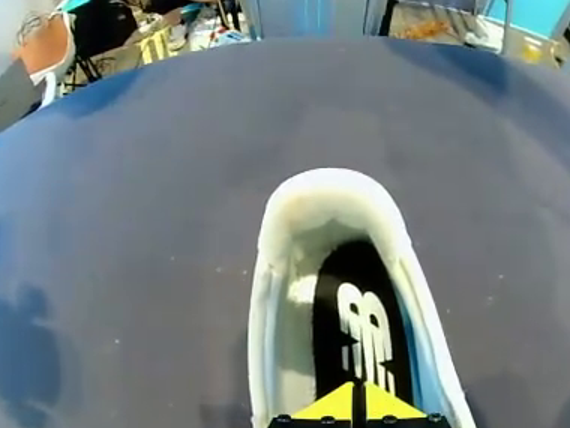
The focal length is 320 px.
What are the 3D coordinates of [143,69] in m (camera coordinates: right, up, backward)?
(-0.185, 0.181, -0.340)

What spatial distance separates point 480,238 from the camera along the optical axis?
198 mm

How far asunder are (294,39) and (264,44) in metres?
0.033

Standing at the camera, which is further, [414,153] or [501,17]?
[501,17]

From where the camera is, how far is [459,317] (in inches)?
6.96

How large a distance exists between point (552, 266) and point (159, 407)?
0.313 metres

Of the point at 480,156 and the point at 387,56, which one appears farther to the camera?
the point at 387,56

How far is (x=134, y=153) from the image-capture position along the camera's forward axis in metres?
0.277

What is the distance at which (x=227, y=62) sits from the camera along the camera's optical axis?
0.317m

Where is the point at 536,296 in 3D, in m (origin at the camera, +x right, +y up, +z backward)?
(0.181, -0.056, -0.172)

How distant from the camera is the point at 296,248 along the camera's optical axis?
0.362 feet

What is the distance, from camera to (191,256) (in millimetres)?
222

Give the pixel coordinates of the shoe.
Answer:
(320, 214)

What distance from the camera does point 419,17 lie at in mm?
1605

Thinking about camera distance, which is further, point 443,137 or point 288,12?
point 288,12

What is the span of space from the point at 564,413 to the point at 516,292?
10.8 cm

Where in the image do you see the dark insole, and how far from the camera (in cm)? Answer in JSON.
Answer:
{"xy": [363, 314], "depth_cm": 11.2}

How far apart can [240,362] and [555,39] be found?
291.7cm

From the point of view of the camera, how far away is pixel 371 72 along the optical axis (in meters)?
0.284
